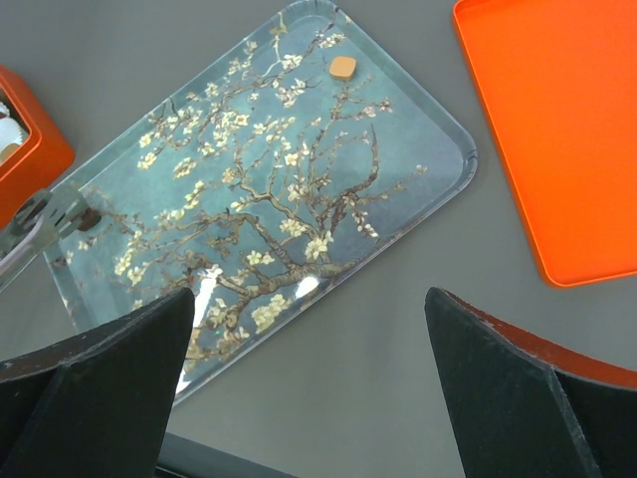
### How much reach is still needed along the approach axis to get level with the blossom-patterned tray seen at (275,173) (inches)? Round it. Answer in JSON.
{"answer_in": 10}

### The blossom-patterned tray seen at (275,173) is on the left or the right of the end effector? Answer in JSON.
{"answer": "left"}

